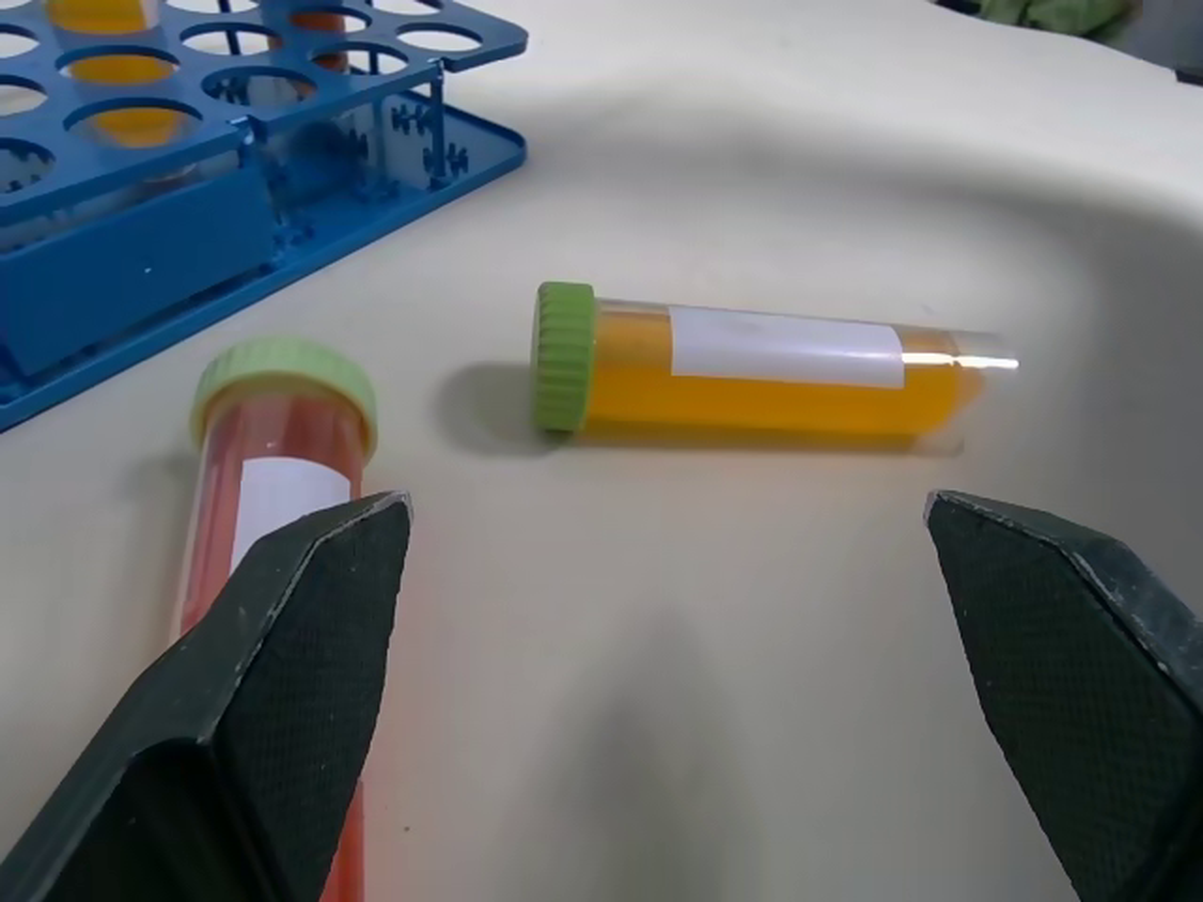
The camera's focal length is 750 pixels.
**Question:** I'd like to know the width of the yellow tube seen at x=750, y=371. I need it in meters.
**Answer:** Maybe 0.028 m.

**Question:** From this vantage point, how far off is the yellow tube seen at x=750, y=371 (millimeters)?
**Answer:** I'd say 168 mm.

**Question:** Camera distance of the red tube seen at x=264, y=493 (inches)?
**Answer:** I'd say 4.8 in.

